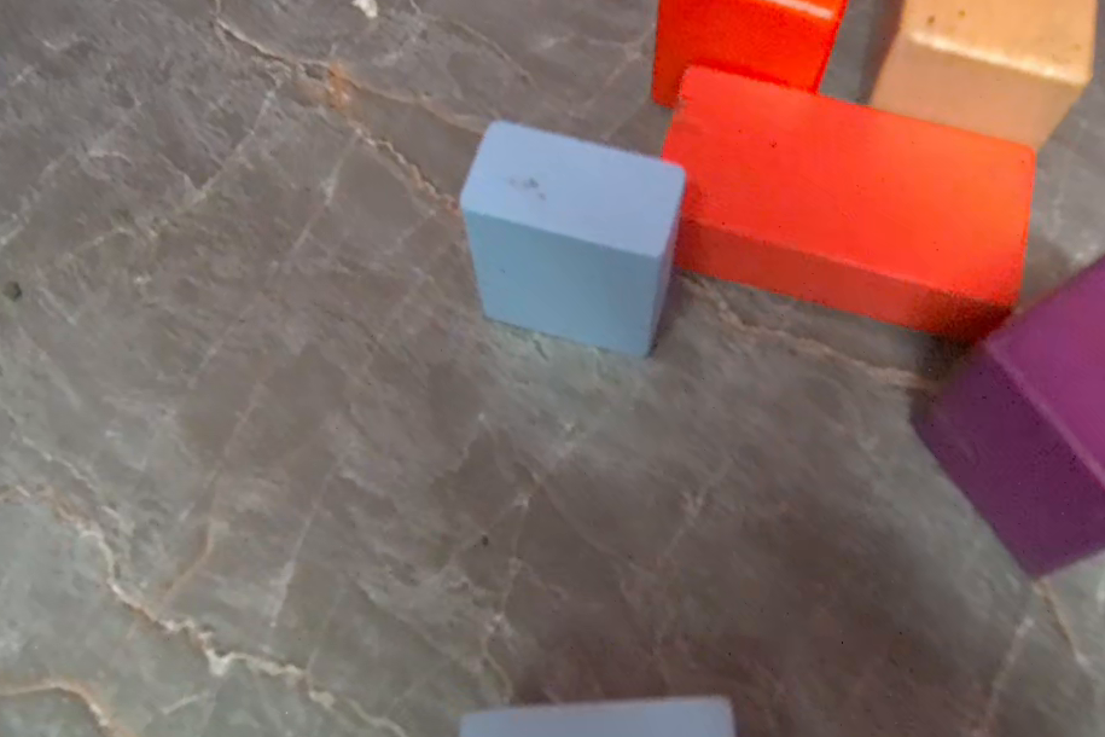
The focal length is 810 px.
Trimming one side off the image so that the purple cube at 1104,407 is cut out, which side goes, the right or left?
right
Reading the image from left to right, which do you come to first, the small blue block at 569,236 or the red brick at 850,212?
the small blue block
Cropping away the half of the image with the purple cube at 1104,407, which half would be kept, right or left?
left
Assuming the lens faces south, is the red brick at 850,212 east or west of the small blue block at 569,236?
west
